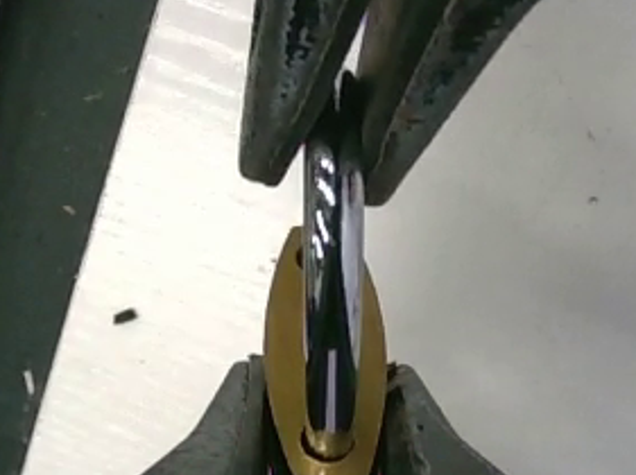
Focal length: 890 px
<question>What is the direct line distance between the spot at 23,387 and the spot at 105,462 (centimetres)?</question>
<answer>3.3 centimetres.</answer>
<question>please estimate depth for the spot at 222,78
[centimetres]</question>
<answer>20.4 centimetres.</answer>
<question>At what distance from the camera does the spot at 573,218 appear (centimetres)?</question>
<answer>19.8 centimetres.</answer>
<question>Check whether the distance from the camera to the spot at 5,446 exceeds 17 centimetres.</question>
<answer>Yep.</answer>
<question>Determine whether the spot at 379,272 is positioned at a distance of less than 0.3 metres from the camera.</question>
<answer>Yep.</answer>
